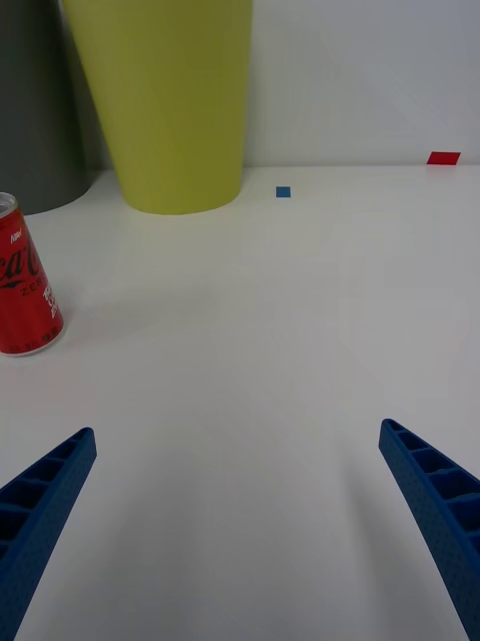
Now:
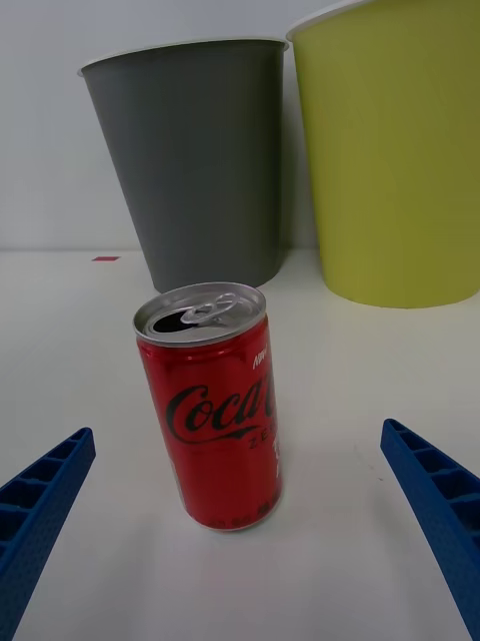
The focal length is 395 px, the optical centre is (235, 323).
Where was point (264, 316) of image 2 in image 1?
[14, 211]
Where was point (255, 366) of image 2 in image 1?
[12, 241]
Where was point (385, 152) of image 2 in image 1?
[139, 91]
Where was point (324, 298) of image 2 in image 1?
[121, 210]
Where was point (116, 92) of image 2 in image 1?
out of view
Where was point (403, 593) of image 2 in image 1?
[124, 362]
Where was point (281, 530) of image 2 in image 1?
[60, 349]
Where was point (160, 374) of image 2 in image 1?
out of view
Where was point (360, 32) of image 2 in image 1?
out of view
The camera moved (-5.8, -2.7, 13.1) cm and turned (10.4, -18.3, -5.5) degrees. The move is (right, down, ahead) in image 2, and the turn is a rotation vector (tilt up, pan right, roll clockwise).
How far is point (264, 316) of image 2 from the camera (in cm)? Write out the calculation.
Match in image 1: (14, 211)
Lens distortion: small
Without the rotation = (14, 211) rotated by (-10.4, 18.3, 5.5) degrees = (170, 282)
Parallax in x = 170 − 264 = -94 px
Pixels from centre = 170 − 235 = -65 px
Depth = (focal length × move right − pixels from centre × move ahead) / parallax = (395 × (-5.8) − (-65) × 13.1) / (-94) = (-2291 − (-851.5)) / (-94) = -1439.5 / (-94) = 15.3 cm
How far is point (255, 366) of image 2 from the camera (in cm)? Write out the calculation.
Match in image 1: (12, 241)
Lens distortion: small
Without the rotation = (12, 241) rotated by (-10.4, 18.3, 5.5) degrees = (164, 307)
Parallax in x = 164 − 255 = -91 px
Pixels from centre = 164 − 235 = -71 px
Depth = (focal length × move right − pixels from centre × move ahead) / parallax = (395 × (-5.8) − (-71) × 13.1) / (-91) = (-2291 − (-930.1)) / (-91) = -1360.9 / (-91) = 15.0 cm
